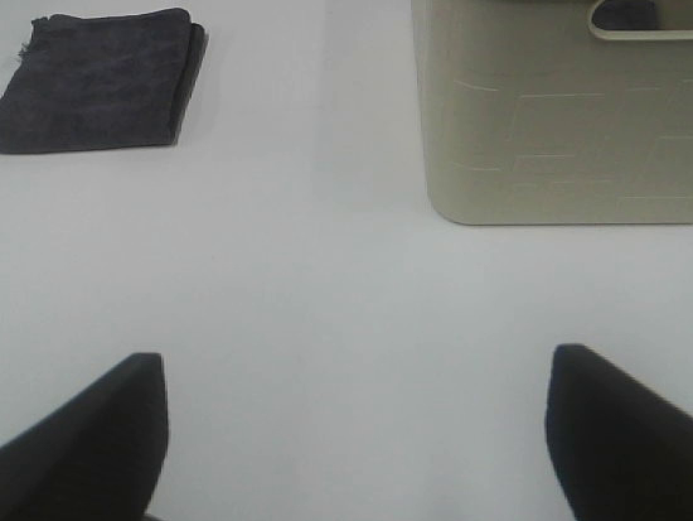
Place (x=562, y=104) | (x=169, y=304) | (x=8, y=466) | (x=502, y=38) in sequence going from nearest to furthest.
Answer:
(x=8, y=466)
(x=502, y=38)
(x=562, y=104)
(x=169, y=304)

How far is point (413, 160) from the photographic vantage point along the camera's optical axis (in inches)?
19.72

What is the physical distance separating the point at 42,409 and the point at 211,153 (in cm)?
22.7

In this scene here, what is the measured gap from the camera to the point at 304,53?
58.9 cm

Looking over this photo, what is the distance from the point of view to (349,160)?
50.2 centimetres

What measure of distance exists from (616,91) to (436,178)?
0.134 meters

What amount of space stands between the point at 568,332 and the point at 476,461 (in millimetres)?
106

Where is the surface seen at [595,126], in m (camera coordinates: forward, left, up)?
(0.364, -0.145, 0.078)

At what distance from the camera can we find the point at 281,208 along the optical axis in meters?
0.473

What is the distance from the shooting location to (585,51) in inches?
12.54

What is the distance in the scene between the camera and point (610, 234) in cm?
45.1

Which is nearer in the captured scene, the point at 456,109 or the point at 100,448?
the point at 100,448

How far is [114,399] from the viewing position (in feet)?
0.320

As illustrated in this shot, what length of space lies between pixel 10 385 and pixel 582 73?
37.7 cm

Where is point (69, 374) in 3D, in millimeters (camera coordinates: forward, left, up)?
(396, 170, -69)

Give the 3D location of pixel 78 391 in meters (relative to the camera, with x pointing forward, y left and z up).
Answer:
(0.389, 0.161, -0.079)

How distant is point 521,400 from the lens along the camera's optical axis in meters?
0.379

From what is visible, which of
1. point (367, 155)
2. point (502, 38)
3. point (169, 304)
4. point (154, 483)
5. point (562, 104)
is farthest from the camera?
point (367, 155)

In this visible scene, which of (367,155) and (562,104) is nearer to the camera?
(562,104)

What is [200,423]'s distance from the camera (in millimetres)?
375

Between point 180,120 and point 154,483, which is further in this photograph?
point 180,120

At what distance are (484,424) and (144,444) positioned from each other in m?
0.293

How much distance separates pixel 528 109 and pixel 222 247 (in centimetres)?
22.8
